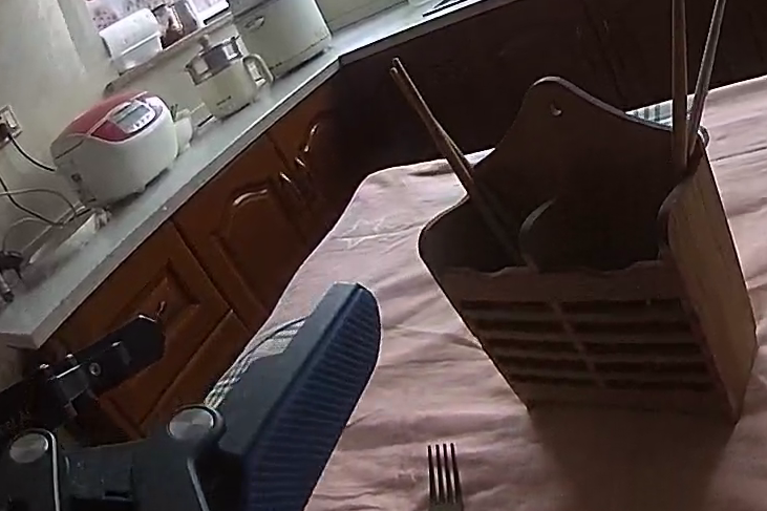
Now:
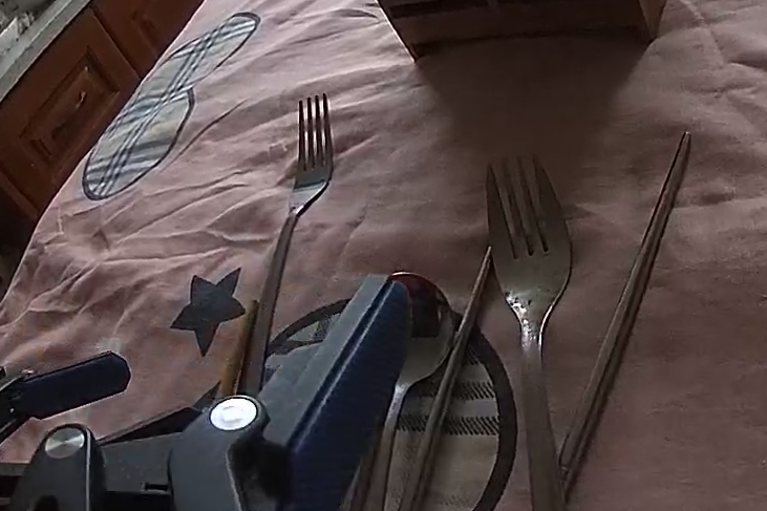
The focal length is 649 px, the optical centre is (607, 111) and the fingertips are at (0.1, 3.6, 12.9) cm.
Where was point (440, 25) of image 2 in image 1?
[552, 392]
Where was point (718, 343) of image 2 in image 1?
out of view
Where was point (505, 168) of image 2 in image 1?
out of view
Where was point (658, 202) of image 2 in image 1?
out of view
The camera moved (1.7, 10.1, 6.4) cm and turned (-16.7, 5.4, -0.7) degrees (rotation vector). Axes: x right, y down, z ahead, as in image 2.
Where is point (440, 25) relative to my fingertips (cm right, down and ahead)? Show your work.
Same point in image 1: (552, 392)
Lens distortion: too large to triangulate
Depth by eye ≈ 32.5 cm
Right of the camera ≈ -8.6 cm
Down from the camera ≈ -4.4 cm
Offset = (right, down, depth) − fingertips = (-8.6, -4.4, 32.5) − (0.1, 3.6, 12.9) = (-8.7, -8.0, 19.6) cm
If I closed now, would that point be between the fingertips? no
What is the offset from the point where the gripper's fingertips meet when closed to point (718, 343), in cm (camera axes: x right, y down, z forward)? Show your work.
Same point in image 1: out of view, so can't triangulate
Depth by eye ≈ 17.0 cm
Right of the camera ≈ 3.1 cm
Down from the camera ≈ 6.4 cm
Offset = (right, down, depth) − fingertips = (3.1, 6.4, 17.0) − (0.1, 3.6, 12.9) = (3.0, 2.8, 4.1) cm
If I closed now, would that point be between the fingertips? no
